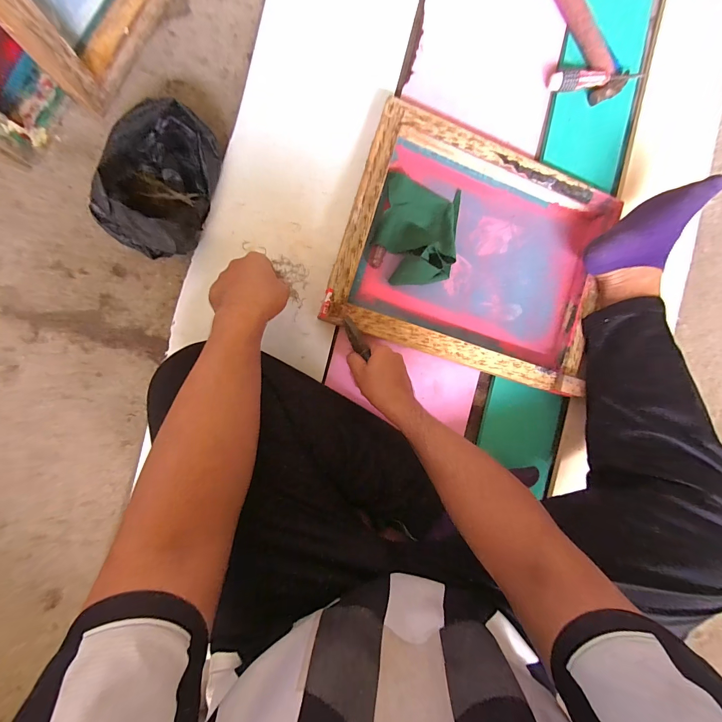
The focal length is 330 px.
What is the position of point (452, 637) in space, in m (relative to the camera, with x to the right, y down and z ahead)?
(0.088, 0.266, 0.322)

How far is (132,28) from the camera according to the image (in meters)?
0.462

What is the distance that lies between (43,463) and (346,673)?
50.6cm

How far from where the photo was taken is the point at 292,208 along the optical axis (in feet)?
1.765

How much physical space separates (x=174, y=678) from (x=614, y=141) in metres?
0.949

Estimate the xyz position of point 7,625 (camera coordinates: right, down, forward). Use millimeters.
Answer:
(-505, 379, 478)

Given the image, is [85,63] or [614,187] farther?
[614,187]

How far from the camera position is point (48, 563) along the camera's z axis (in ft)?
1.566

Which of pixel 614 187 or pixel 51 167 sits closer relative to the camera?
pixel 51 167

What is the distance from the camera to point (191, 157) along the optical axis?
473 millimetres

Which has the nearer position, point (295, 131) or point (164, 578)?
point (164, 578)

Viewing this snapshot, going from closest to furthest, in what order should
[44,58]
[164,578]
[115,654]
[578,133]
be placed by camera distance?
[115,654] < [164,578] < [44,58] < [578,133]

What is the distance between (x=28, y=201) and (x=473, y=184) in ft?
2.267

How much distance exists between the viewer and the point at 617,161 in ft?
2.090

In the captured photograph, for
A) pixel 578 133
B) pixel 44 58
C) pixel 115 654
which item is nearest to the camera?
pixel 115 654

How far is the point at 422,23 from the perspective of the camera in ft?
1.823

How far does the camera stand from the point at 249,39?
51.8 centimetres

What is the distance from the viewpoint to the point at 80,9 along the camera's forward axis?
421 millimetres

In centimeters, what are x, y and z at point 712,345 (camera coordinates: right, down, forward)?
(69.8, -3.0, 66.4)

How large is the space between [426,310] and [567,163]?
401 mm

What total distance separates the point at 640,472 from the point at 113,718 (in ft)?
2.007

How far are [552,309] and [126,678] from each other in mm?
696

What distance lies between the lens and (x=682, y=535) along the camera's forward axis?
434mm
